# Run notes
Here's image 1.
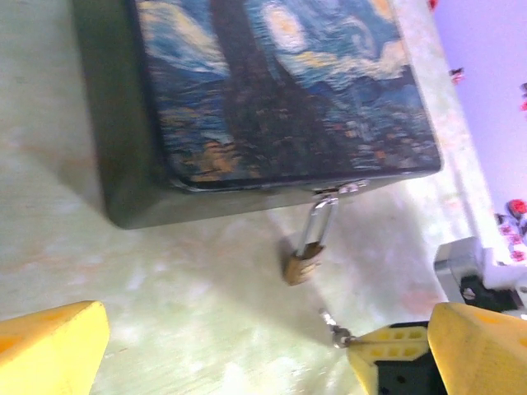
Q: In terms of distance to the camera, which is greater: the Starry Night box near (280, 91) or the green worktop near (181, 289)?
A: the green worktop
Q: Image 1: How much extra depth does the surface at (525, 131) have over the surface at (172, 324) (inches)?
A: roughly 16.0 inches
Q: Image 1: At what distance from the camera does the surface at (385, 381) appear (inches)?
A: roughly 8.4 inches
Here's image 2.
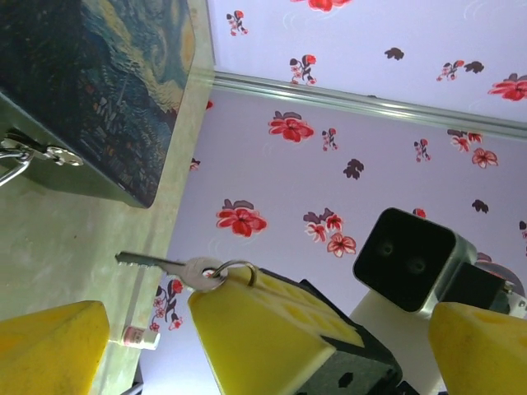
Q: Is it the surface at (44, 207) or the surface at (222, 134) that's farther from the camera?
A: the surface at (222, 134)
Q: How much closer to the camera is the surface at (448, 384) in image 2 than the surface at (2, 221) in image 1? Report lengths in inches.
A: 2.5 inches
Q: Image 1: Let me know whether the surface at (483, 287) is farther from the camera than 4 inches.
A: yes
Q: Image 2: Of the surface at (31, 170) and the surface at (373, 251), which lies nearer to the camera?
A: the surface at (373, 251)
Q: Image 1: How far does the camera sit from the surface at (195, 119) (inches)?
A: roughly 4.9 inches
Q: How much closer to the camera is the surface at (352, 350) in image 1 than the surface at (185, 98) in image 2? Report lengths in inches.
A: 14.2 inches
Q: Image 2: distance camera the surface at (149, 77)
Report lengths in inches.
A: roughly 8.9 inches
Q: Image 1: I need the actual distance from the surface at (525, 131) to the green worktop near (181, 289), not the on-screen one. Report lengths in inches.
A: roughly 27.1 inches
